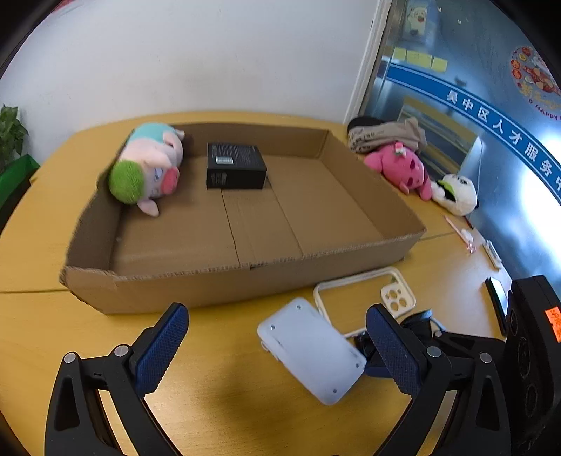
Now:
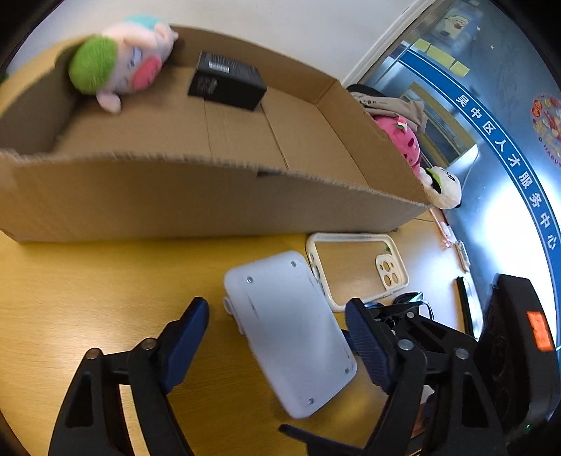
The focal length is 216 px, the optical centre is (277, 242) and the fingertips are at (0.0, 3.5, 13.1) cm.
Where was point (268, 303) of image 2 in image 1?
[289, 338]
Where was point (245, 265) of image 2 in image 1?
[268, 317]
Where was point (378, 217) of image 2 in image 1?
[378, 257]
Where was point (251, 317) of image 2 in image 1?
[280, 349]
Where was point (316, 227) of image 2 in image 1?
[322, 278]
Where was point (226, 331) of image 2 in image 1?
[268, 361]
